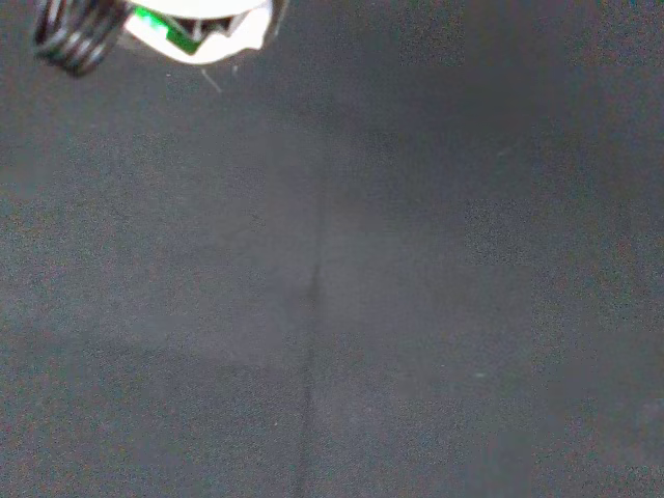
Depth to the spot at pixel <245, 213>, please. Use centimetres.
roughly 32.7 centimetres

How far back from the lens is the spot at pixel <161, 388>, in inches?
roughly 10.7 inches

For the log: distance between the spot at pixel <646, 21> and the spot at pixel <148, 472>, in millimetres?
roughly 560 millimetres

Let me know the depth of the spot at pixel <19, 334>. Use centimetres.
roughly 26.1 centimetres

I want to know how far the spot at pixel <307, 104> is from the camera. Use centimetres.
roughly 37.5 centimetres

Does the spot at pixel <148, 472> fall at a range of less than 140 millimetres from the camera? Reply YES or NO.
NO

